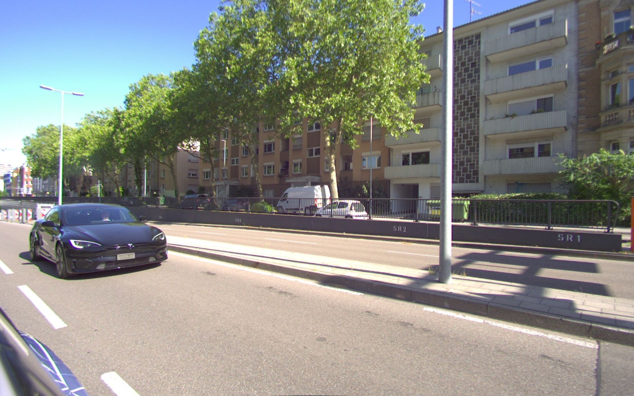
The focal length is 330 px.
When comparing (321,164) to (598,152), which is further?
(321,164)

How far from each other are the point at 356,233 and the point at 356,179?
53.5 ft

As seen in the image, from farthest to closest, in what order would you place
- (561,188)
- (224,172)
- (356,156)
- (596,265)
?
(224,172)
(356,156)
(561,188)
(596,265)

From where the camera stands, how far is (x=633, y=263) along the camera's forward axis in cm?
906

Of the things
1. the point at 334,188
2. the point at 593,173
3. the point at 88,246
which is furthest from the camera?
the point at 334,188

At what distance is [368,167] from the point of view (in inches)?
1246

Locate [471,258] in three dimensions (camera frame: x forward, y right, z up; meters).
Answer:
(9.39, 4.53, -1.72)

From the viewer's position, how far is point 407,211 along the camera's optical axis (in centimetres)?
3174

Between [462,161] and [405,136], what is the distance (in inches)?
232

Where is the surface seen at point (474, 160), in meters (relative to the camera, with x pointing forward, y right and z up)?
(24.90, 12.27, 2.65)

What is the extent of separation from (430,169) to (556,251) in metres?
15.7

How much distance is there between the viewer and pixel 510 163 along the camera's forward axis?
72.6 ft

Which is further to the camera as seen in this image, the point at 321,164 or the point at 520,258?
the point at 321,164

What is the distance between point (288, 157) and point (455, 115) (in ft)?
111

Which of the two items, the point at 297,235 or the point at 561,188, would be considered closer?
the point at 297,235

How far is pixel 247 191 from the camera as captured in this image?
137 ft

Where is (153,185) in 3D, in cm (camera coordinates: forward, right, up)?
(6360, -3073, 207)

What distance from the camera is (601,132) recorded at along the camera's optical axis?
19.2 m

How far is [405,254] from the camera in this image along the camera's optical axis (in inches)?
393

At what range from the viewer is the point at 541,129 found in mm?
21046

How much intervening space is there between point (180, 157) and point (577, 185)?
5512cm

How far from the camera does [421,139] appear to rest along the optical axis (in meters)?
26.2

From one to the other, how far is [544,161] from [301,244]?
17.7 meters
